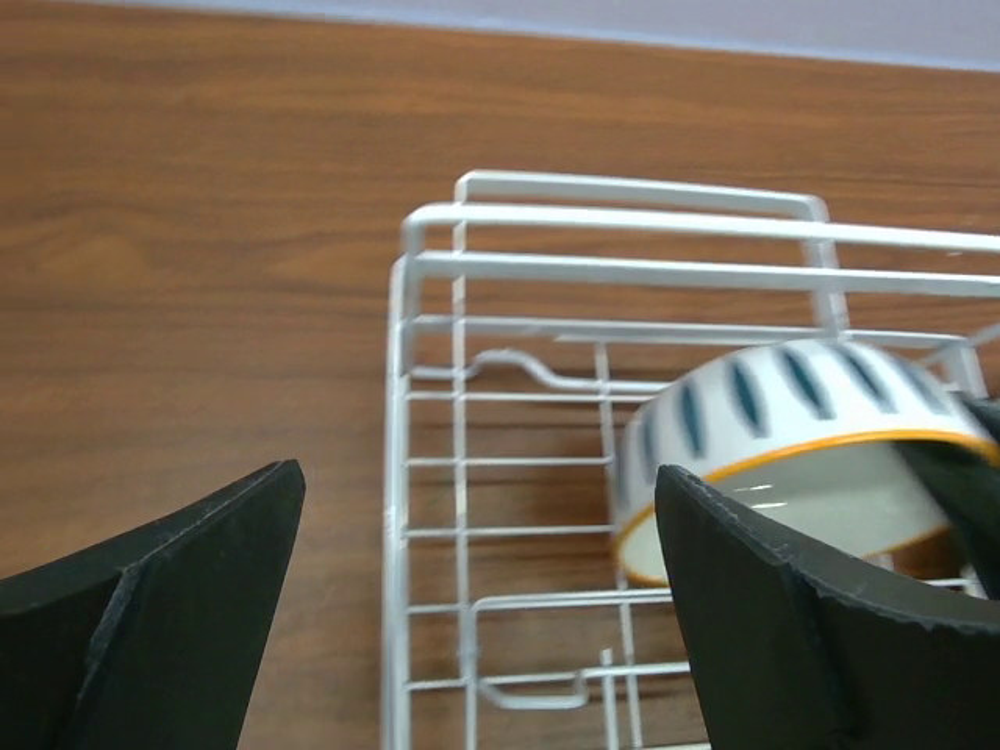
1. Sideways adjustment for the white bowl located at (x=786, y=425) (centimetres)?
To be in line with the white bowl located at (x=786, y=425), the fingertips should slide 7.6 centimetres right.
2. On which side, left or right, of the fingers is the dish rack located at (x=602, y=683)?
From the hand's current position, the dish rack located at (x=602, y=683) is to the right.
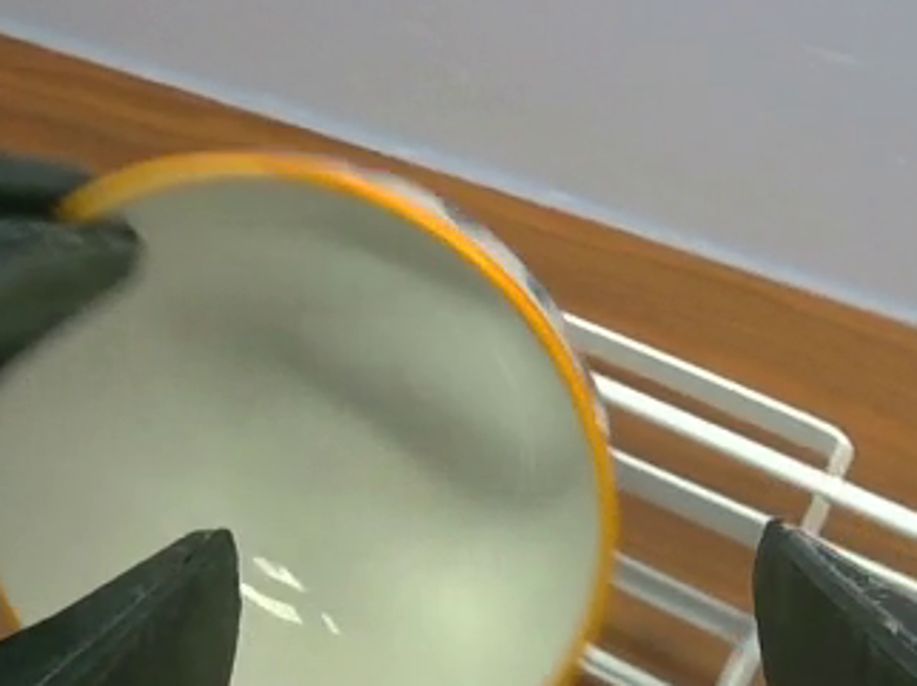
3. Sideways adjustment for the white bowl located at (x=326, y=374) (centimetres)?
To be in line with the white bowl located at (x=326, y=374), the fingertips should slide 3.0 centimetres left.
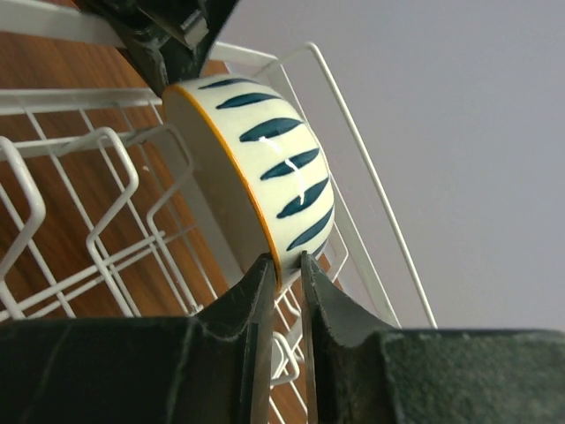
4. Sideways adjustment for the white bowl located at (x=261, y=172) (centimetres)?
To be in line with the white bowl located at (x=261, y=172), the fingertips should slide 0.9 centimetres left.
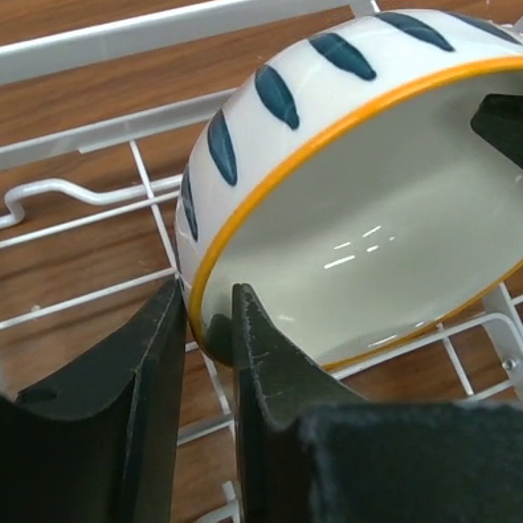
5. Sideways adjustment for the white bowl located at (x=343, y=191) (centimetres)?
To be in line with the white bowl located at (x=343, y=191), the fingertips should slide 4.0 centimetres right.
